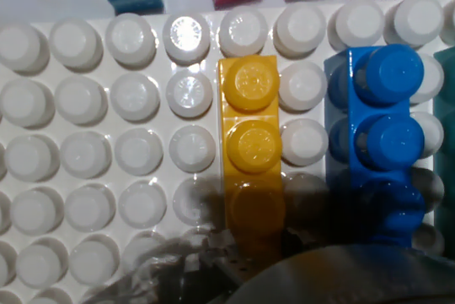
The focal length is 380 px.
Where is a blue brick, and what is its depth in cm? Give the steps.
Location: (375, 73)
Opposite edges: (330, 146), (423, 145)
Apparent size = √((423 - 330)² + (146 - 145)²) = 93 px
Real size ≈ 4.6 cm
Depth = focal length · real size / apparent size = 380 · 4.6 / 93 = 18.8 cm
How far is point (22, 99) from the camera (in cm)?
21.6
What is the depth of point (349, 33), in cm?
20.8
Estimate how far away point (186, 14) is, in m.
0.212
